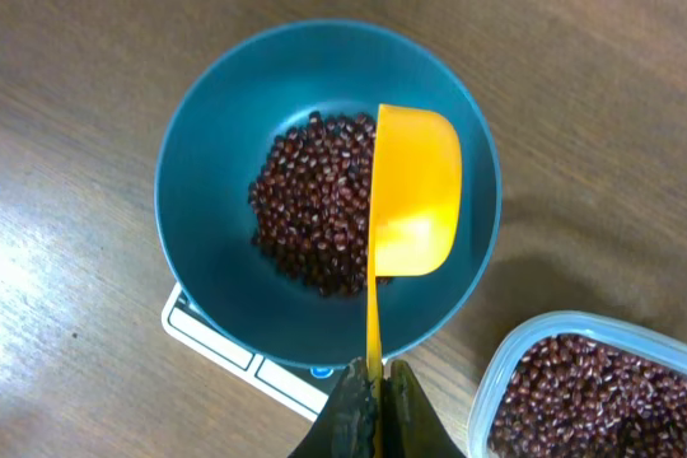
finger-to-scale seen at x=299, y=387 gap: 0.21 metres
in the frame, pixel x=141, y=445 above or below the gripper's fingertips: below
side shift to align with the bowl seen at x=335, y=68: left by 0.03 metres
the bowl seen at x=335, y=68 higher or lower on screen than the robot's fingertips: higher
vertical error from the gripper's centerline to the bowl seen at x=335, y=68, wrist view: up by 0.06 metres
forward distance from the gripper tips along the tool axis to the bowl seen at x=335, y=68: 0.17 metres
